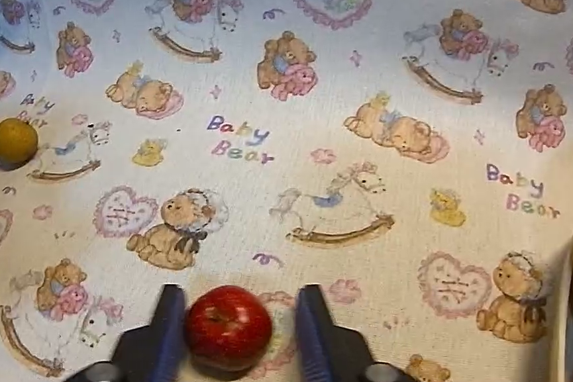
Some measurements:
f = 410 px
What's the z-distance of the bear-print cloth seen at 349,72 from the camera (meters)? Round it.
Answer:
0.18 meters
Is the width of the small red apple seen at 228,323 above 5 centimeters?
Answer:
no
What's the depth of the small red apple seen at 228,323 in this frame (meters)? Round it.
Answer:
0.11 meters
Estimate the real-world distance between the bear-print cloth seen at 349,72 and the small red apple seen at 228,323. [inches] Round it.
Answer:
5 inches
